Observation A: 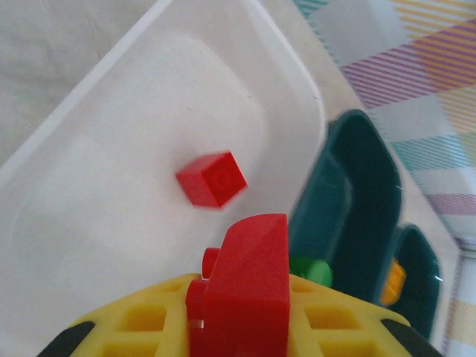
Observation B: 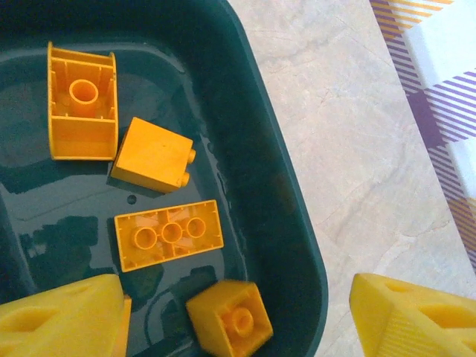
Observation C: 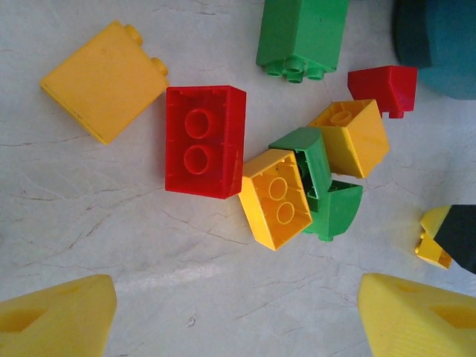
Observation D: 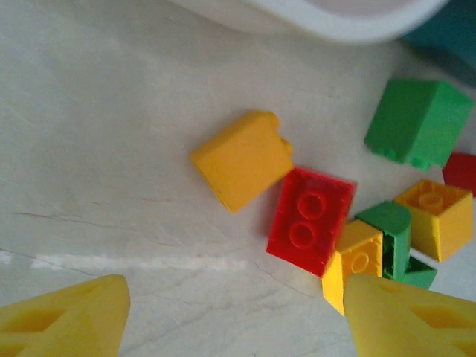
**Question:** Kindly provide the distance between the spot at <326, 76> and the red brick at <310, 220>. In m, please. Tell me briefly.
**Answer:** Around 0.075 metres, point to point.

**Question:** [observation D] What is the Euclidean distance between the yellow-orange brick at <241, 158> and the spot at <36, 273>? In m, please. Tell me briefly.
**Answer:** Roughly 0.101 metres.

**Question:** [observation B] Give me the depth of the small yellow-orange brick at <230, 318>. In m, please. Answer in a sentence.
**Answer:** That's 0.168 metres.

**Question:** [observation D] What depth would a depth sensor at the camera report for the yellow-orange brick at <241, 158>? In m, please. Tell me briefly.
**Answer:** Somewhere near 0.128 metres.

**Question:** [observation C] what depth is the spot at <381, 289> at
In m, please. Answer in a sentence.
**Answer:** I'd estimate 0.079 metres.

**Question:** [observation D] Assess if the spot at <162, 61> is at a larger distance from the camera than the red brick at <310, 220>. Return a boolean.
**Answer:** false

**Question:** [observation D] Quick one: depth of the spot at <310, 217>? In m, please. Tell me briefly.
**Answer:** Close to 0.142 metres.

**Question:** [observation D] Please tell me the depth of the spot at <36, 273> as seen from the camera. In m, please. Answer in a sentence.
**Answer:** The camera is 0.123 metres from the spot at <36, 273>.

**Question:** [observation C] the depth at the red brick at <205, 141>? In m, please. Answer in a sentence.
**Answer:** It's about 0.130 metres away.

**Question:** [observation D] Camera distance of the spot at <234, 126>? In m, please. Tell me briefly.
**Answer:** 0.133 metres.

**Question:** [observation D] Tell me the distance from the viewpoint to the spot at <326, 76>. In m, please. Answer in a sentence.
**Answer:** The spot at <326, 76> sits about 0.151 metres away.

